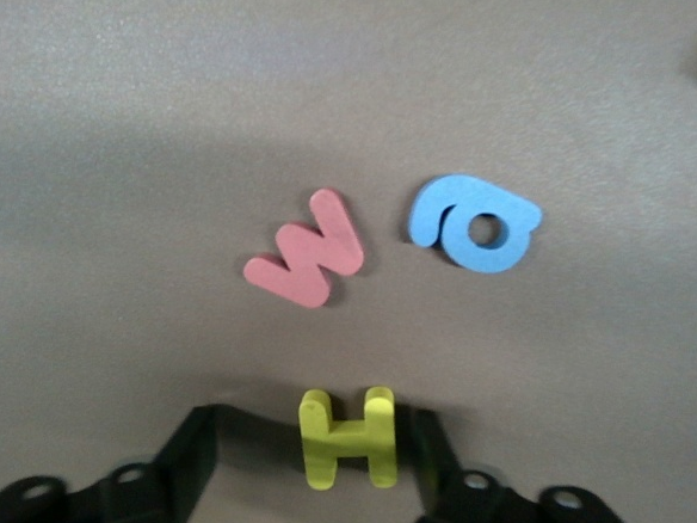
Q1. How far is it from point (328,510) over to point (189,151), in mm?
A1. 125

Q2. For the log: distance between point (427,411) and point (473,455), in mm?
A2. 22

Q3. What's the camera depth reading for point (256,410), in mm?
A3. 149

Q4. Guess how far point (351,281) is from the lens. Report lengths in mm.
A4. 139

Q5. Straight-line distance, point (351,281) to point (256,410), in mm?
A5. 53

Q6. Compute the depth of point (427,411) in camera coordinates. Report lengths in mm.
A6. 147

